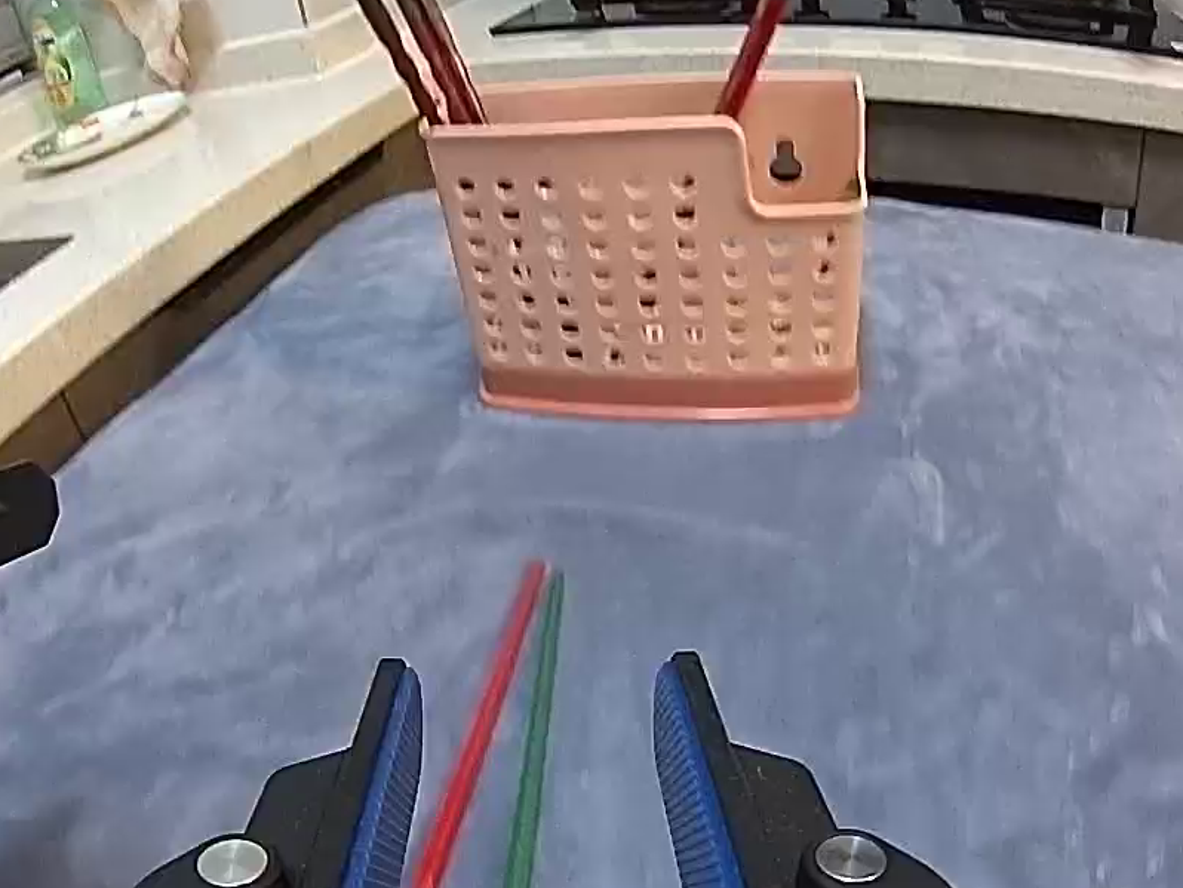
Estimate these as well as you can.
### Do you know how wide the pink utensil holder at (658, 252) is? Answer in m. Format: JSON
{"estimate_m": 0.180}

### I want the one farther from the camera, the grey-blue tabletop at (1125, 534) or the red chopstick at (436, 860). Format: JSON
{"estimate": "grey-blue tabletop"}

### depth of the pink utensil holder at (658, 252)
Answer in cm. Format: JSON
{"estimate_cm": 37.6}

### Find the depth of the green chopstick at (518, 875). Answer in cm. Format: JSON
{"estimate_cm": 25.9}

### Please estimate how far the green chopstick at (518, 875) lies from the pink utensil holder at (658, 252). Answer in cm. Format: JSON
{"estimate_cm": 24.9}

